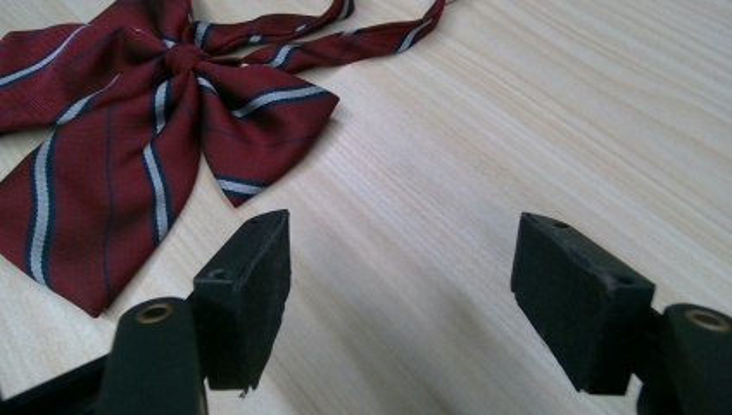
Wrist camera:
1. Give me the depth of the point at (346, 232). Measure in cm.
13.8 centimetres
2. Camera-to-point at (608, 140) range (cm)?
15.3 centimetres
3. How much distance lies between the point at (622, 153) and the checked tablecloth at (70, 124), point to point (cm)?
No checked tablecloth in this image
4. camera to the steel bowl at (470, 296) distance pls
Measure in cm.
Not found
